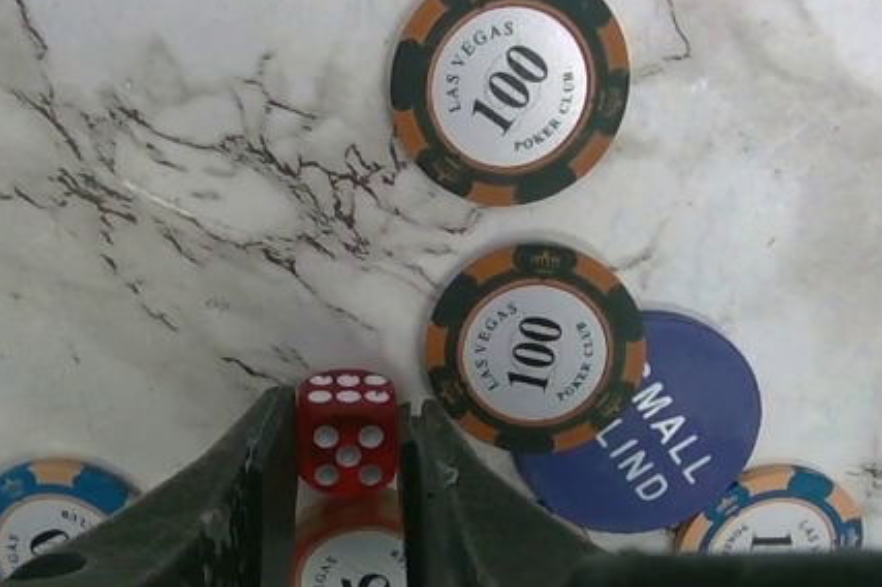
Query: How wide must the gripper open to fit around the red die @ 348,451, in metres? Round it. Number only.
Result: 0.02
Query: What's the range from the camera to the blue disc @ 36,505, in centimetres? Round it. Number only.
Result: 16
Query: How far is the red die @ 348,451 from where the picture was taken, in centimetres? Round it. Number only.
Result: 15
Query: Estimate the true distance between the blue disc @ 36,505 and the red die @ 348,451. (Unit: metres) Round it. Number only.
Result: 0.07
